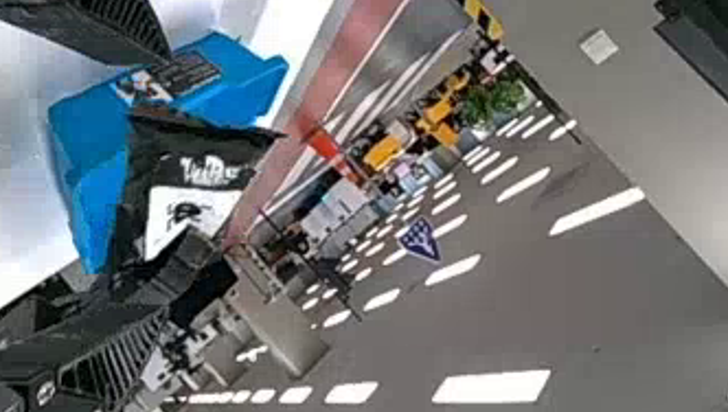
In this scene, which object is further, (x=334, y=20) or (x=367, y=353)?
(x=367, y=353)

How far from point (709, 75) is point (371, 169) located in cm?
721.1

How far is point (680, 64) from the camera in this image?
2030mm

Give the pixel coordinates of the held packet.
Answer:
(187, 187)

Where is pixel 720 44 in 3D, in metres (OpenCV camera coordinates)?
(0.945, -0.431, 1.290)

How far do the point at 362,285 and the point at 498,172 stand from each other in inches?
126.41

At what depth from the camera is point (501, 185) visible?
801.9 cm

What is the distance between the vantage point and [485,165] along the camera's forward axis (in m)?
9.785

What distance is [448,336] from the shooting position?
4.738 meters

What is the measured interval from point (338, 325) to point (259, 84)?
24.383ft

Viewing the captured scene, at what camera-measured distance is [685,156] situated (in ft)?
7.352

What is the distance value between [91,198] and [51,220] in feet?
0.276

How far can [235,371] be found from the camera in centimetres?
858.6

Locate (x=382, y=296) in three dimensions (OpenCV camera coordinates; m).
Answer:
(0.269, 1.371, 7.277)

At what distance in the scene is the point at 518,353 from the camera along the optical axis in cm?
366.9

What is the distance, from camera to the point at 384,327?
6187 mm

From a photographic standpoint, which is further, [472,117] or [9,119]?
[472,117]

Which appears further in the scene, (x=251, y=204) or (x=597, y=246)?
(x=251, y=204)
